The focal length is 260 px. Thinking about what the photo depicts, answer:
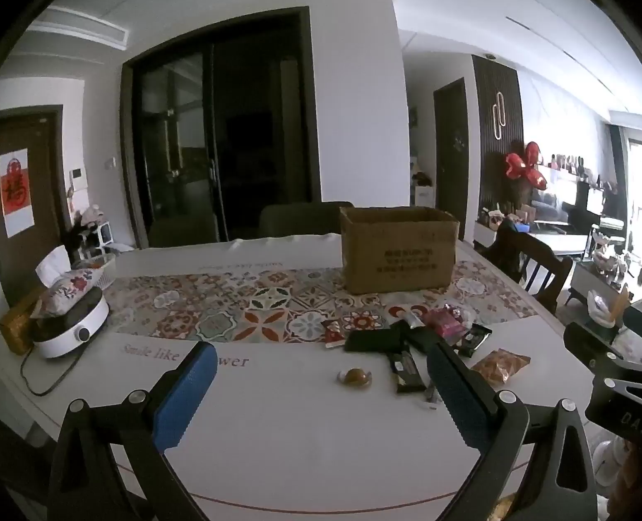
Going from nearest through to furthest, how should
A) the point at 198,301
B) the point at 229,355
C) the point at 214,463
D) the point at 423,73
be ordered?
the point at 214,463, the point at 229,355, the point at 198,301, the point at 423,73

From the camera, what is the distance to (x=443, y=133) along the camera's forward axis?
2.996 meters

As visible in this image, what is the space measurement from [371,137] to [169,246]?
131.8 centimetres

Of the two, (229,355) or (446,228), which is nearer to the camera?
(229,355)

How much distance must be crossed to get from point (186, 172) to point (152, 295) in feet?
4.764

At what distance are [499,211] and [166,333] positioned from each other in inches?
111.12

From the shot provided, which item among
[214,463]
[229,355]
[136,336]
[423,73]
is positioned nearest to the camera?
[214,463]

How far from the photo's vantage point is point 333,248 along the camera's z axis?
0.793 metres

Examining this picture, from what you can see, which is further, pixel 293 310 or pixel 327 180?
pixel 327 180

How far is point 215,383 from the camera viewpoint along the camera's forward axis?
310 millimetres

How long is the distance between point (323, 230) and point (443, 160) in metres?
3.093

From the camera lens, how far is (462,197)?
2.714m

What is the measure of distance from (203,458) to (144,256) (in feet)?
3.081

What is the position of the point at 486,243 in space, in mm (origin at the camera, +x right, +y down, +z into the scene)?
(1702, -190, 2229)

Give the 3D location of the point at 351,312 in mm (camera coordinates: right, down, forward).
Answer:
(57, 97, 463)

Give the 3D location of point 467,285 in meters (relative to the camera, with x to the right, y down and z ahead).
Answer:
(0.341, 0.054, 0.519)

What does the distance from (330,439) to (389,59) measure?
1.892 meters

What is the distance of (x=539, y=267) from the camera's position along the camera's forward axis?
56.7 cm

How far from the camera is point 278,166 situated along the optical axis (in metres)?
1.729

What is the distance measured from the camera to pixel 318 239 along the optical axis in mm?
883

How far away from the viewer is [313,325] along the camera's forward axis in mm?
434

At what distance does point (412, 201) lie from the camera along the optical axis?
3.639 m
